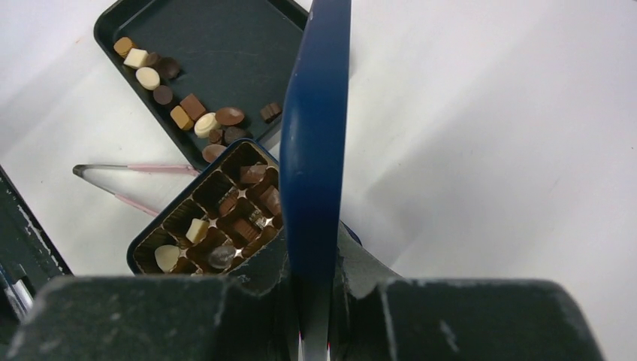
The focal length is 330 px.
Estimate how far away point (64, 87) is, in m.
0.483
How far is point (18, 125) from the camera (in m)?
0.476
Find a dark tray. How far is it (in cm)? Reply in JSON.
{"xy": [230, 39], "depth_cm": 45.8}
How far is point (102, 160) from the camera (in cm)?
43.6
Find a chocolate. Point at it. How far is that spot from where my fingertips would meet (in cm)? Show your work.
Where the fingertips would meet: pixel (313, 218), depth ≈ 15.0 cm
Chocolate: pixel (230, 116), depth ≈ 40.0 cm
Ahead = object depth - fingertip depth = 40.0 - 15.0 = 25.0 cm
Right of the fingertips ≈ -10.4 cm
Down from the fingertips ≈ -9.7 cm
Distance = √(ahead² + right² + down²) = √(25.0² + (-10.4)² + (-9.7)²) = 28.8 cm
